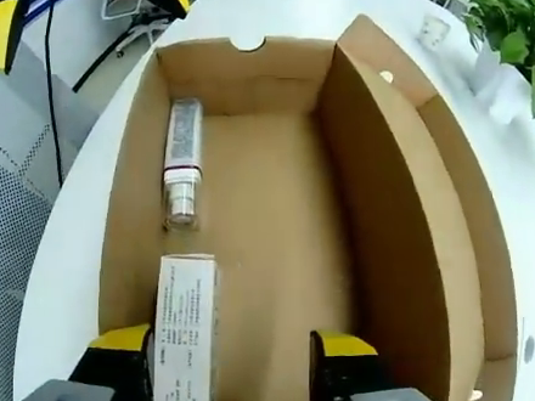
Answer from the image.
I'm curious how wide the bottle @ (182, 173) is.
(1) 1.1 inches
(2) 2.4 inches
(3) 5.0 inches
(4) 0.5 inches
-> 1
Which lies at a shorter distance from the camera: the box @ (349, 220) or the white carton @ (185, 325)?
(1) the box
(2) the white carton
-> 2
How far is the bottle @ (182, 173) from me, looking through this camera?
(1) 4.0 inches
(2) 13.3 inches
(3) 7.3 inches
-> 3
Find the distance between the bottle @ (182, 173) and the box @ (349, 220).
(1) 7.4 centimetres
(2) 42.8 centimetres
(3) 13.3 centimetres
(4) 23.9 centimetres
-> 3
